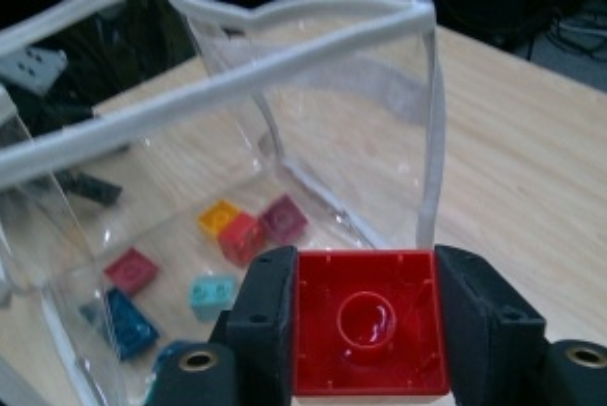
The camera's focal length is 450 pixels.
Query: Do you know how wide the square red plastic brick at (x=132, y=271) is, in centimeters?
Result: about 3.3 cm
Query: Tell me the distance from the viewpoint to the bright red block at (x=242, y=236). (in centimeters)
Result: about 35.2 cm
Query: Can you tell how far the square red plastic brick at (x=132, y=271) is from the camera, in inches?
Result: about 14.4 in
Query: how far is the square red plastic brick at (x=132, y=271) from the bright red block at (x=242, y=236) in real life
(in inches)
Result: about 3.8 in
